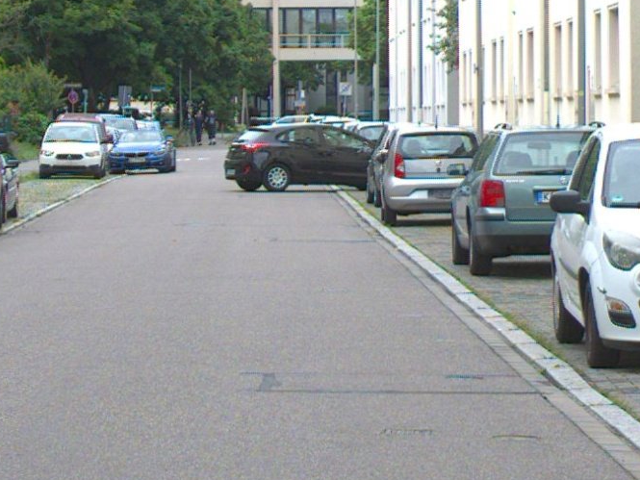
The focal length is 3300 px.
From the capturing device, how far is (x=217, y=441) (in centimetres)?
1530

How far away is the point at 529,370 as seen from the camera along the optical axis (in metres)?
20.0

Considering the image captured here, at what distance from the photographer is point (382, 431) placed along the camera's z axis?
52.0 feet

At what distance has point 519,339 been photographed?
2289 cm
